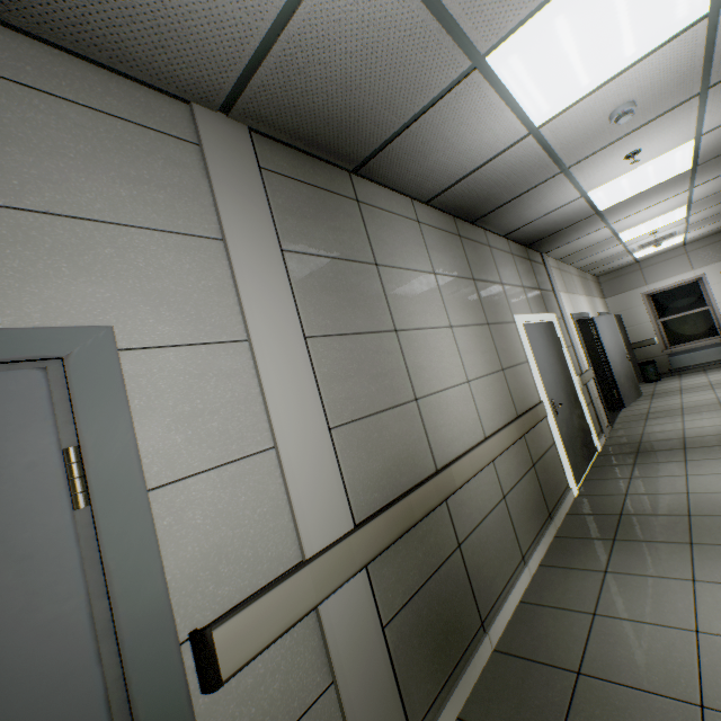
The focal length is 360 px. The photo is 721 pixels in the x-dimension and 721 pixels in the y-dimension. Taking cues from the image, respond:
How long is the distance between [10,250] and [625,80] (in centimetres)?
350

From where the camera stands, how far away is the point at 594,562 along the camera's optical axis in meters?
2.83

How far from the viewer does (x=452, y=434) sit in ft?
8.64

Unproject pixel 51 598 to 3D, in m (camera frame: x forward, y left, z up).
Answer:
(0.96, 0.82, -0.63)

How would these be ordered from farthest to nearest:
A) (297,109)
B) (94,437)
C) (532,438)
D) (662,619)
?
1. (532,438)
2. (662,619)
3. (297,109)
4. (94,437)

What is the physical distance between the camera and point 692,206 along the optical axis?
597 centimetres

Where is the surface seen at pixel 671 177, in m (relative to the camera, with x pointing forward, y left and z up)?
(4.44, -3.84, 2.26)

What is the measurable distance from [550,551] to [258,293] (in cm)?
326

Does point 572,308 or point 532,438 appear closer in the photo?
point 532,438

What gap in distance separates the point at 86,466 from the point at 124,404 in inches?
8.2

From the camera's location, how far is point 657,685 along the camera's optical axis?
5.76 feet

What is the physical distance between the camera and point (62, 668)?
3.08ft

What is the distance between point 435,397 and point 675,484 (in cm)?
309

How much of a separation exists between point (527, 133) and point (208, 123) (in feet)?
7.52

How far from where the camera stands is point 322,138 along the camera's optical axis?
2.17 meters

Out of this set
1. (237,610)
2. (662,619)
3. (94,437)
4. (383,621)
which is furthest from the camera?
(662,619)

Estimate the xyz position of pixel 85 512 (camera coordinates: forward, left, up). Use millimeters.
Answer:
(1062, 812, -447)

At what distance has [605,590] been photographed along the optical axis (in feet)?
8.16

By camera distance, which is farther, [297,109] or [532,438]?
[532,438]

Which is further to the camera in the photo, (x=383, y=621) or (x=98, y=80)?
(x=383, y=621)

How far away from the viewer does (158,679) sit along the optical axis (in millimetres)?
1062

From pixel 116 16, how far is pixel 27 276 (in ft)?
3.33

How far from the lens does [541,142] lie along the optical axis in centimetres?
289
